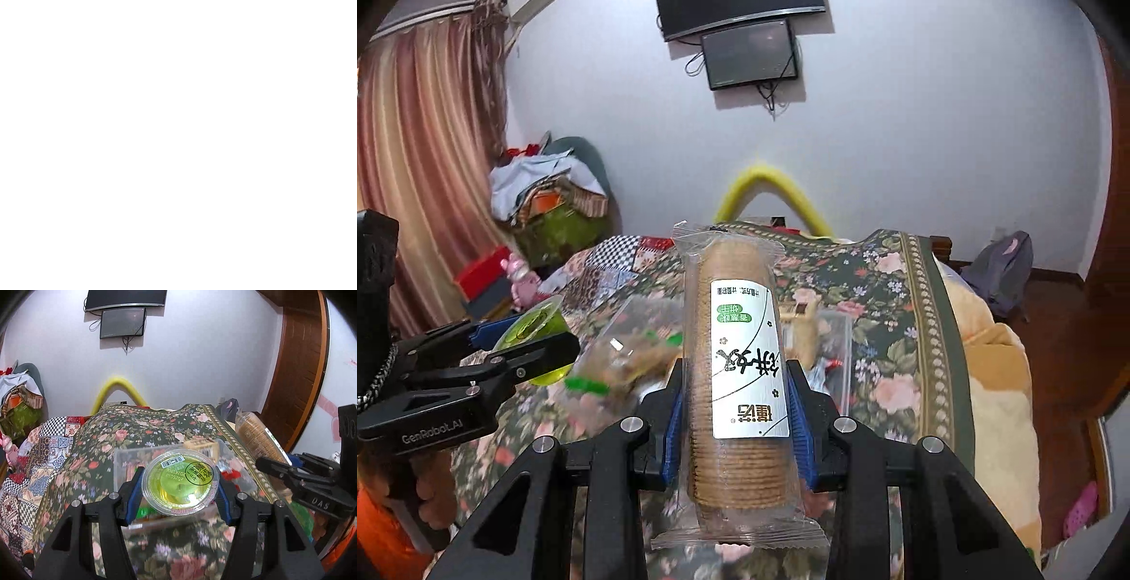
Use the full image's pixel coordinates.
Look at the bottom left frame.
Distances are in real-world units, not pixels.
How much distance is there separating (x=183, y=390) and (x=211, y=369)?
1.361 feet

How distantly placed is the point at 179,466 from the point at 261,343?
2.12 m

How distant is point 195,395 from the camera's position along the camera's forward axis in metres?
1.57

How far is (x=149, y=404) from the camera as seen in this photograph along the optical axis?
1.45m

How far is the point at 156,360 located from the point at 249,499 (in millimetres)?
1377

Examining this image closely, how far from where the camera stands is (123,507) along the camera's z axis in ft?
0.23

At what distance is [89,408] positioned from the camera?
1.21 metres

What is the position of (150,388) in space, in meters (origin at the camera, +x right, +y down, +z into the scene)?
(-0.293, -0.473, 1.348)

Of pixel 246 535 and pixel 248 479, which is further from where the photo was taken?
pixel 248 479

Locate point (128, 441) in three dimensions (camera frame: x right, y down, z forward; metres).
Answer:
(-0.145, 0.023, 0.379)

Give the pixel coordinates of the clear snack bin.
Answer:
[125, 468]

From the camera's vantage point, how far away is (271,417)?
70.89 inches

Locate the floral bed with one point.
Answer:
(93, 446)

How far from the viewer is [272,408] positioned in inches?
69.43

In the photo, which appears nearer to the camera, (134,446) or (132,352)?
(134,446)

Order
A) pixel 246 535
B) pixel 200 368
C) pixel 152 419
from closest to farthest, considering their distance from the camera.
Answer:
1. pixel 246 535
2. pixel 152 419
3. pixel 200 368

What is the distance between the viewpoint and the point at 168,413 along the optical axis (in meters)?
0.69

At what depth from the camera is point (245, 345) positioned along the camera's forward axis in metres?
1.31

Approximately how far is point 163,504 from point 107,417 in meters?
0.53

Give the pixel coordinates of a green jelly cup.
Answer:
(179, 485)
